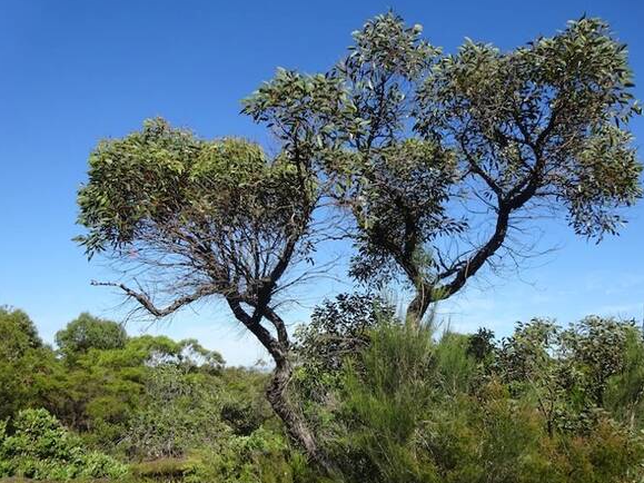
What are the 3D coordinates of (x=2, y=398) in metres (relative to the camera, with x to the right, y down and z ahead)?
(-6.90, 3.40, 14.03)

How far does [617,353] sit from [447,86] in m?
3.46

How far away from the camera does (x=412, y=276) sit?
25.5 feet

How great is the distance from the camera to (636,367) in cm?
638

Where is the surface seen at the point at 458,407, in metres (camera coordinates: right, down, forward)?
(1.11, 1.35, 5.18)

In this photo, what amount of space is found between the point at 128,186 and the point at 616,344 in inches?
218

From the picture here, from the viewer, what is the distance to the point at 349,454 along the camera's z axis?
229 inches

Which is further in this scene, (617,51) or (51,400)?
(51,400)

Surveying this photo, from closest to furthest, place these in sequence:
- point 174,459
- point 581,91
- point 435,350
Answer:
point 435,350, point 581,91, point 174,459

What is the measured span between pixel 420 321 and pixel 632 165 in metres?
3.30

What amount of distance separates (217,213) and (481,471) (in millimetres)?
3652

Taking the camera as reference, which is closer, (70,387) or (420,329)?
(420,329)

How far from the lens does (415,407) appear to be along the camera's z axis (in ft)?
17.2

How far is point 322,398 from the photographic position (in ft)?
23.6

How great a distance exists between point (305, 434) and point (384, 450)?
175cm

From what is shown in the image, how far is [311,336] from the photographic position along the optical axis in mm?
7472

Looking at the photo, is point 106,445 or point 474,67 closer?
point 474,67

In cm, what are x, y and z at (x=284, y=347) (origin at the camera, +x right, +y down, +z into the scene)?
(-42, 118, 714)

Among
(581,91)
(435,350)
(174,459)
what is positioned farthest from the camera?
(174,459)

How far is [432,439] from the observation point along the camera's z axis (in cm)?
505

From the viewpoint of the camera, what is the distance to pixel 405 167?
7403 mm

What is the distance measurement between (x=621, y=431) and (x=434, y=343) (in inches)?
65.7

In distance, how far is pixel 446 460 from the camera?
16.0ft
